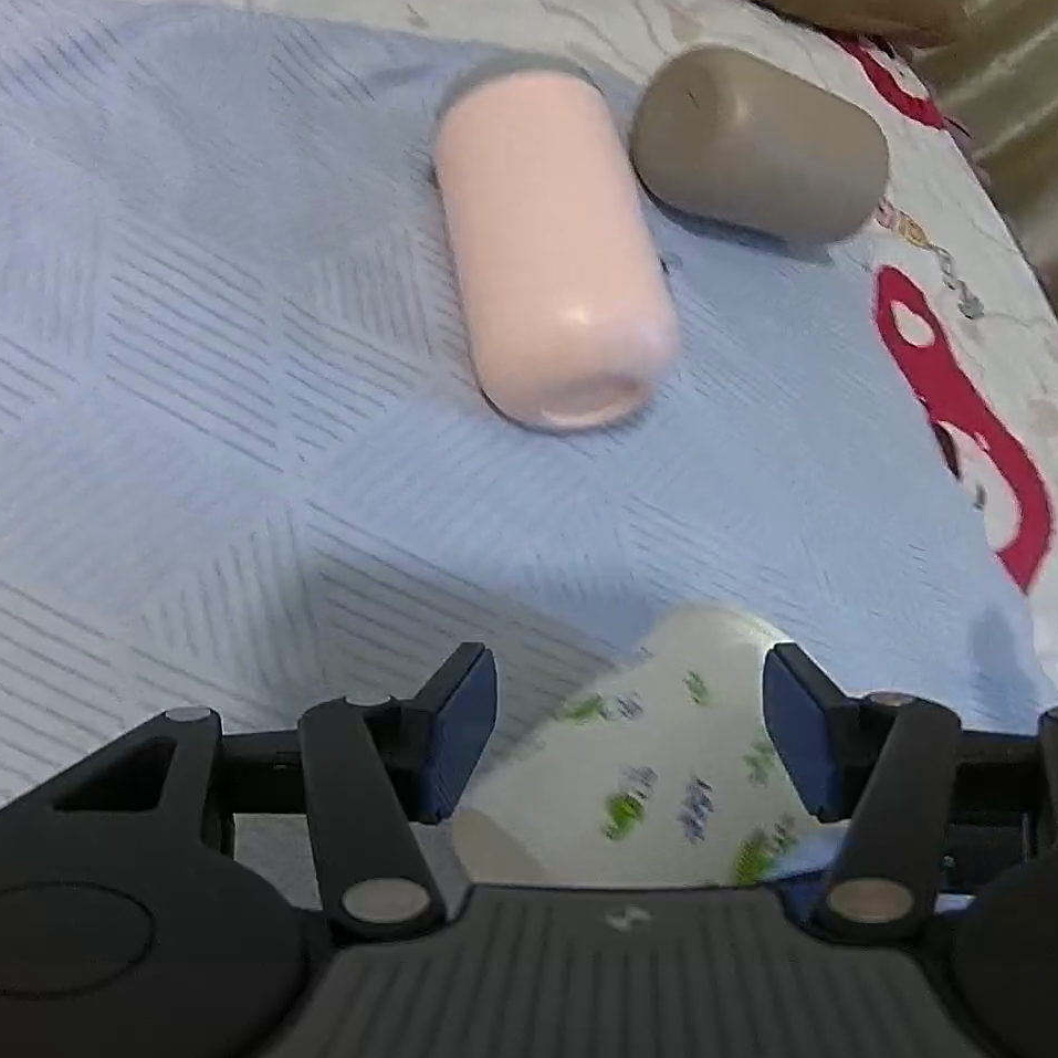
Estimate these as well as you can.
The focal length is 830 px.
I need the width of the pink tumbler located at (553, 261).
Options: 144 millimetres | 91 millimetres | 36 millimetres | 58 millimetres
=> 58 millimetres
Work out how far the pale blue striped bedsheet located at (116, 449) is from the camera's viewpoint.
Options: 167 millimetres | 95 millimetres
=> 167 millimetres
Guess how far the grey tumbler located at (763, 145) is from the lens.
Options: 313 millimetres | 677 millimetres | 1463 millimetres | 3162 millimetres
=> 313 millimetres
